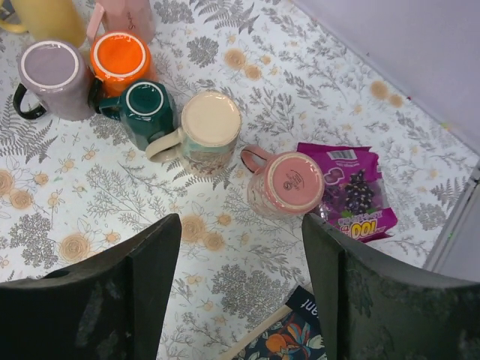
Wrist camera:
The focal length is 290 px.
Question: How far does the orange mug sit from the gripper fingertips?
Answer: 37.2 centimeters

Question: how much distance between gripper fingers and the handle @ (x=35, y=112)
Answer: 44.3 centimeters

